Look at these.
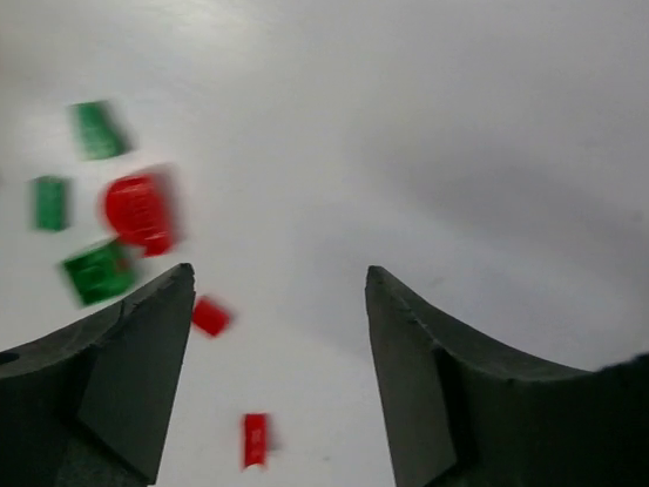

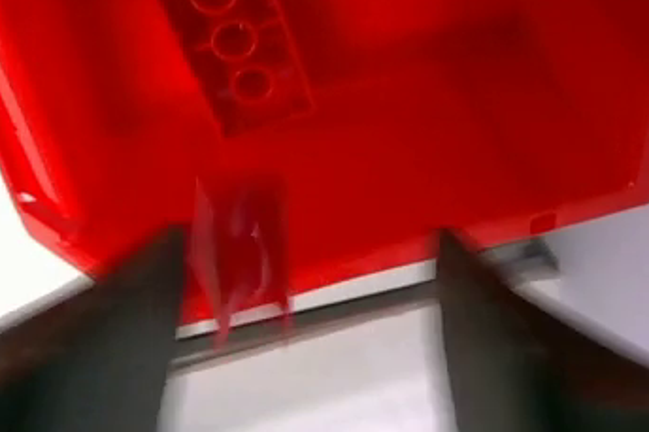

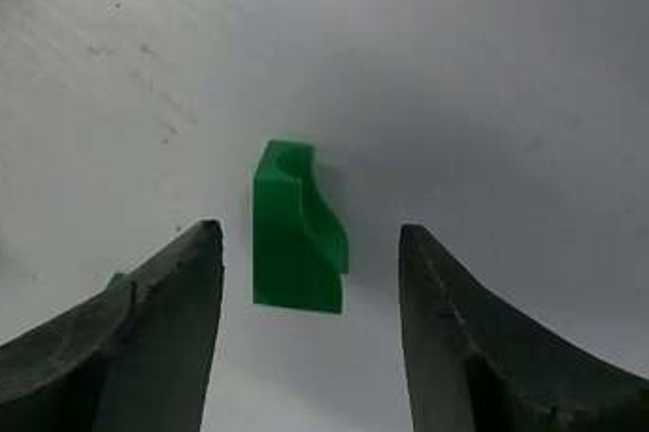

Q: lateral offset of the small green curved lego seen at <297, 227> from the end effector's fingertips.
It comes to 0.2 cm left.
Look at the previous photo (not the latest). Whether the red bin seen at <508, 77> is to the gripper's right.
yes
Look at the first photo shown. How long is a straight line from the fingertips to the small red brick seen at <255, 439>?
20.7 cm.
